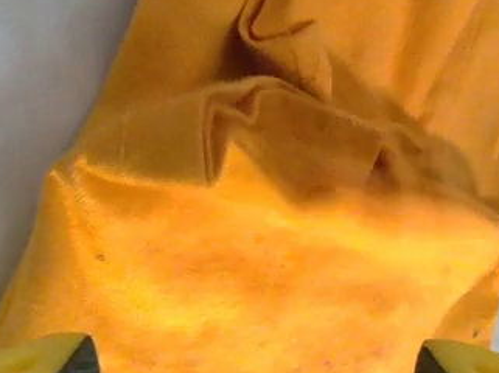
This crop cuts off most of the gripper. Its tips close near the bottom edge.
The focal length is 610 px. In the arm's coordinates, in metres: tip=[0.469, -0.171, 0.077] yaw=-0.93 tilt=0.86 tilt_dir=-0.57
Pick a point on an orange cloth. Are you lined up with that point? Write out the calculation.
Orange cloth: pixel (272, 205)
Spot straight below the gripper: (90, 285)
Gap right in the image ≈ 0.041 m
Gap up in the image ≈ 0.011 m
Image right, in the arm's axes = (cos(yaw), sin(yaw)) = (cos(-0.93), sin(-0.93)) = (0.598, -0.802)
Image up, in the arm's axes = (-sin(yaw), cos(yaw)) = (0.802, 0.598)
Move = gap right * image right + gap up * image up = 0.041 * (0.598, -0.802) + 0.011 * (0.802, 0.598) = (0.033, -0.026) m
Goal = tip + move = (0.469, -0.171) + (0.033, -0.026) = (0.502, -0.197) m
Length of the move = sqrt(0.033^2 + (-0.026)^2) = 0.042 m
Lined up (within 0.02 m)? 0.042 >= 0.02, so no
